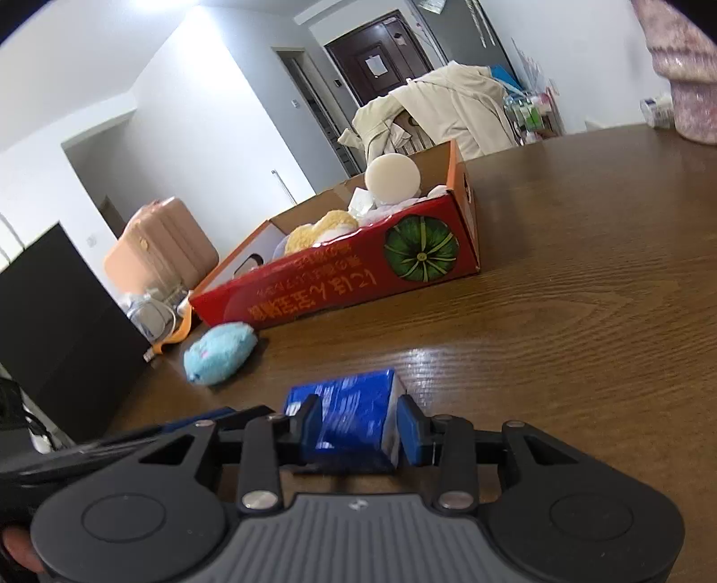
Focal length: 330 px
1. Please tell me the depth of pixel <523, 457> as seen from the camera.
0.070 m
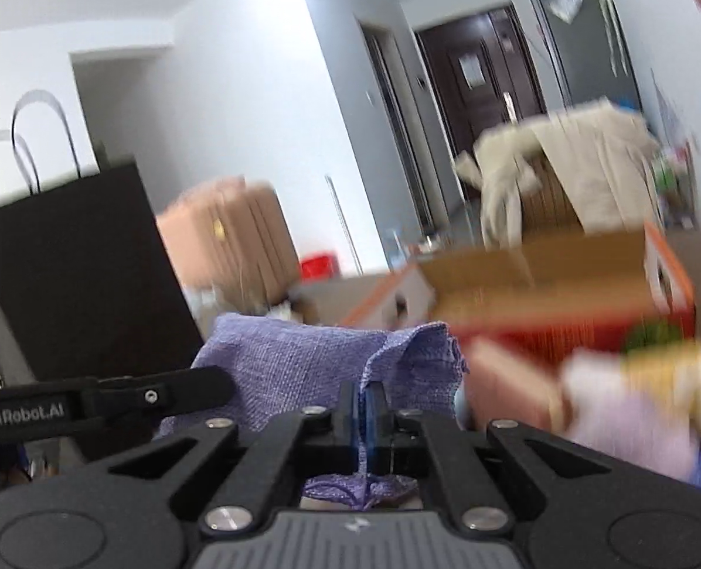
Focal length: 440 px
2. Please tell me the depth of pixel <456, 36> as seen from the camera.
4.066 m
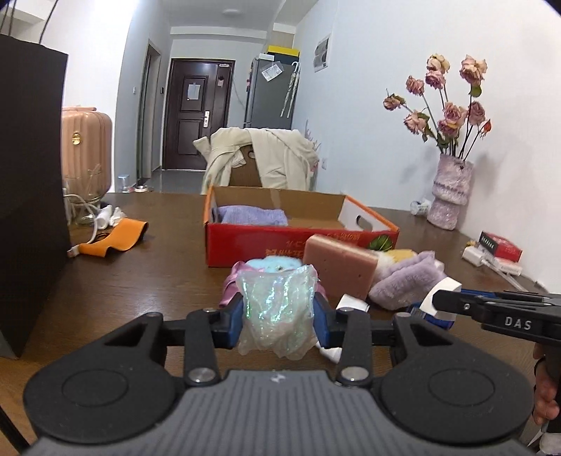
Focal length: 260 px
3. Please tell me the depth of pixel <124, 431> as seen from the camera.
0.034 m
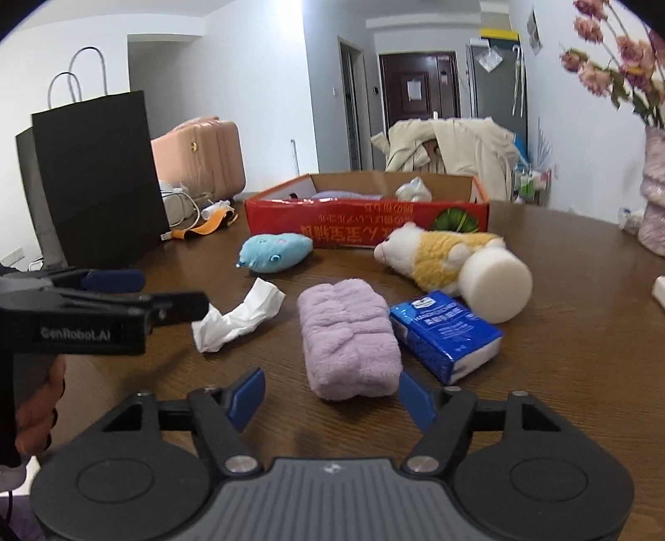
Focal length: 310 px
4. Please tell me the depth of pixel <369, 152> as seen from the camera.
3.901 m
